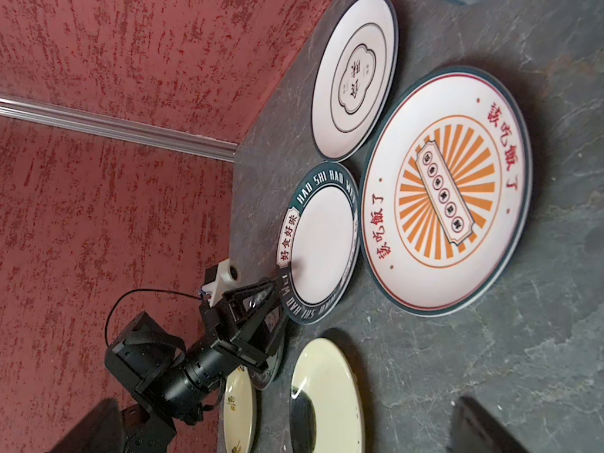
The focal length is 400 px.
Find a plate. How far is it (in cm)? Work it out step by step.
Location: (448, 174)
Edge pixels: (409, 310), (483, 72)
Size in the image = √((483 - 409)² + (310 - 72)²) = 249 px
True size ≈ 17.6 cm
Distance = focal length × true size / size in the image = 400 × 17.6 / 249 = 28.3 cm
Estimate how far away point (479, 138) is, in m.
0.285
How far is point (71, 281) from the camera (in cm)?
82.5
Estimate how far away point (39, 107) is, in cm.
88.5
